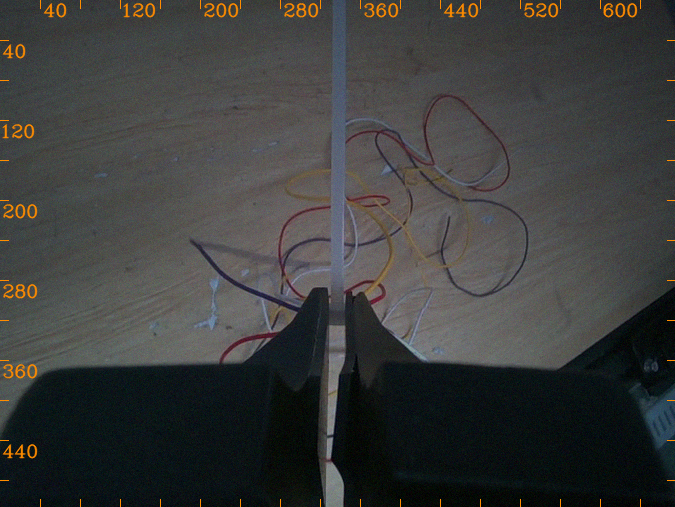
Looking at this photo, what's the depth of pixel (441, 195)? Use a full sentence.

From where the picture was taken, pixel (441, 195) is about 15.6 inches away.

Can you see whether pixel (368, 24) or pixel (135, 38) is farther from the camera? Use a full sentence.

Comparing pixel (135, 38) and pixel (368, 24), the more distant object is pixel (368, 24).

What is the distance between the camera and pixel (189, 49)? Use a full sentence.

The estimated depth of pixel (189, 49) from the camera is 13.1 inches.

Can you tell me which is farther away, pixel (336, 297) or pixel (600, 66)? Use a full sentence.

Of pixel (336, 297) and pixel (600, 66), the more remote from the camera is pixel (600, 66).

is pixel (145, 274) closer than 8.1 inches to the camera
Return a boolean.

False

